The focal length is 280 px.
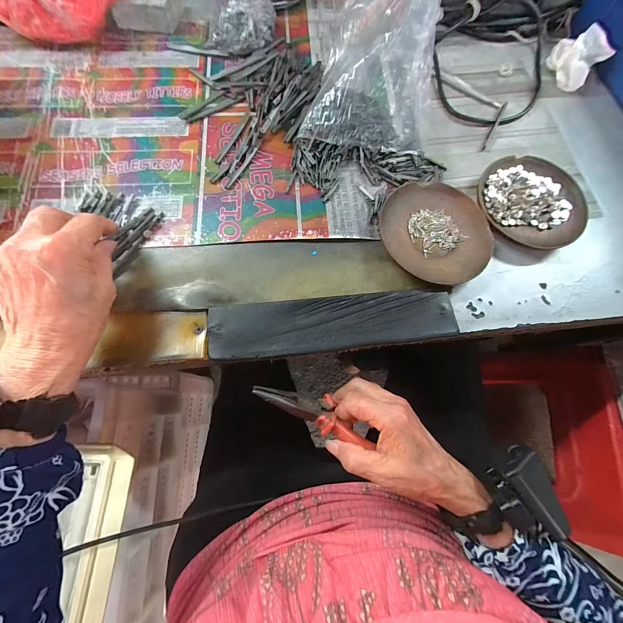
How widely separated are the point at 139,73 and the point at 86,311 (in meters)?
0.342

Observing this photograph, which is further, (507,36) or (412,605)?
(507,36)

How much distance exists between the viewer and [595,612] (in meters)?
0.222

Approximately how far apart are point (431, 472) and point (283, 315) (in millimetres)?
176

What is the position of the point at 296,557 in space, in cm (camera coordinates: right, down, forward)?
(-1.2, 20.8, 24.0)

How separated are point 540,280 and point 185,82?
0.475m

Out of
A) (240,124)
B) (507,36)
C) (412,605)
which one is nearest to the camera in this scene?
(412,605)

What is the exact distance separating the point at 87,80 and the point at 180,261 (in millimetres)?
286

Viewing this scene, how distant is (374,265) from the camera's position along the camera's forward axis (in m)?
0.292

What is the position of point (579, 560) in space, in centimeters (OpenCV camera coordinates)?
(23.3, 21.7, 24.7)

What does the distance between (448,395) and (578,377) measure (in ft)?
0.608

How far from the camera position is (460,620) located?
0.169m

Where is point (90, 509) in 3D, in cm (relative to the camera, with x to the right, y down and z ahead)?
(-24.2, 21.7, 31.2)

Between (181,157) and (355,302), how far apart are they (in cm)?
25.7

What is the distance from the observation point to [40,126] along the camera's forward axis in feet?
1.071

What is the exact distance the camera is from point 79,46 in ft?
1.212

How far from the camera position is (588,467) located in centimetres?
40.8

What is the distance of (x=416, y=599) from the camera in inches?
7.21

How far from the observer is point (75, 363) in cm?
20.1

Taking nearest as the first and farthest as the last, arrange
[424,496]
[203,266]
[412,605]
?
[412,605] < [424,496] < [203,266]

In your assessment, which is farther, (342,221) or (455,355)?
(455,355)

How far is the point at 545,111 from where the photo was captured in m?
0.361

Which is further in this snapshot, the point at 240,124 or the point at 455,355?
the point at 455,355
